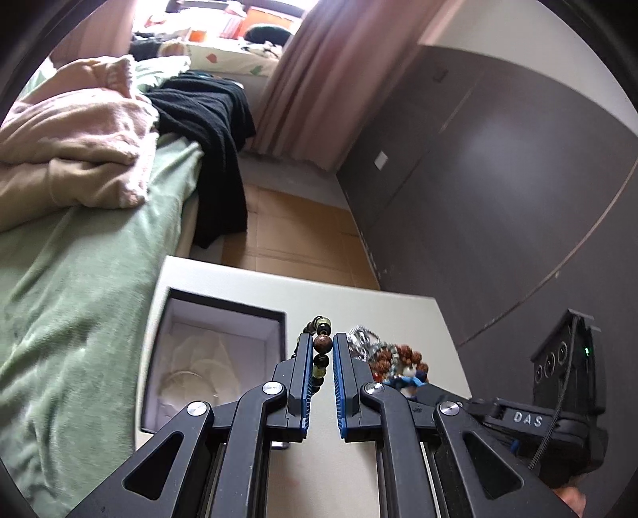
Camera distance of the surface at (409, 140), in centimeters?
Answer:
Depth: 100.6 cm.
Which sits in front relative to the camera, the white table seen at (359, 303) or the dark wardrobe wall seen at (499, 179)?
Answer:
The white table, it seems.
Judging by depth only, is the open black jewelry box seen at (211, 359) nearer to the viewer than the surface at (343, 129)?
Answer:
Yep.
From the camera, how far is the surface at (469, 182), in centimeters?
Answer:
Depth: 71.2 cm.
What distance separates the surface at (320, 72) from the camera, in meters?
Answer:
Around 1.017 m.
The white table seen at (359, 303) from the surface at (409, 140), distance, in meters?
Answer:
I get 1.040 m.
